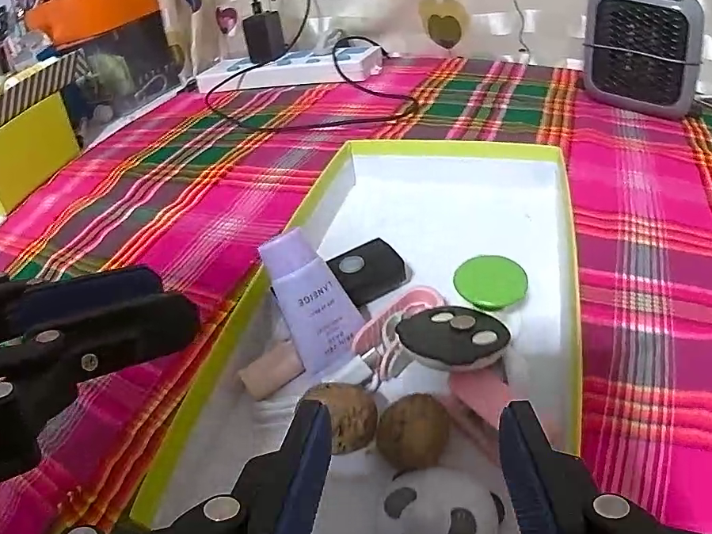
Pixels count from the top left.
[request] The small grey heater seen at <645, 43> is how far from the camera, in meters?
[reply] 0.378
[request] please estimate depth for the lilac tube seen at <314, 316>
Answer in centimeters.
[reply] 20.5
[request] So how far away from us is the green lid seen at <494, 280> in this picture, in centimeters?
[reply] 21.5
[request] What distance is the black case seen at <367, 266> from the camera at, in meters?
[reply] 0.242
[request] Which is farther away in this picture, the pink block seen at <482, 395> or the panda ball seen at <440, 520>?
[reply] pink block
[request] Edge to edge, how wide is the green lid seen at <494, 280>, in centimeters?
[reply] 3.3
